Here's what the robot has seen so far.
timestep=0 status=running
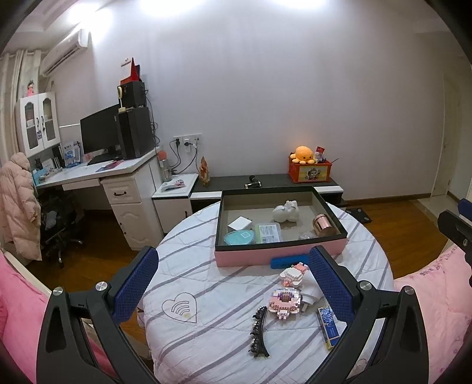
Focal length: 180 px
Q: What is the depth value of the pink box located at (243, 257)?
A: It's 0.34 m away.
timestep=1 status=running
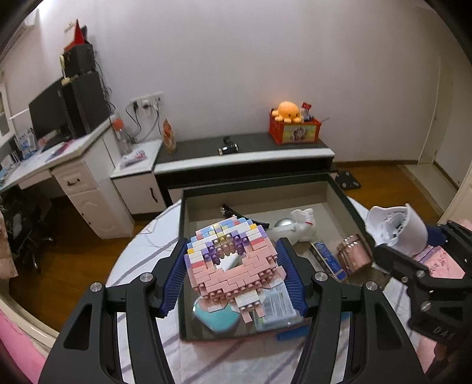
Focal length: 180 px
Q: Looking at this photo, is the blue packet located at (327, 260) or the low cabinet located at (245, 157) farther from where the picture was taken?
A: The low cabinet sits farther back.
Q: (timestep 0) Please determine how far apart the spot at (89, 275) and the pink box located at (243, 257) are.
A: Around 1.50 m.
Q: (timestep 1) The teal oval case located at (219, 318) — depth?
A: I'd say 0.17 m.
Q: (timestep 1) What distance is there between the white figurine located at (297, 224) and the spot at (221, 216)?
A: My estimate is 0.13 m.
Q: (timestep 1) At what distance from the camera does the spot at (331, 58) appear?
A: 0.92 m, roughly.
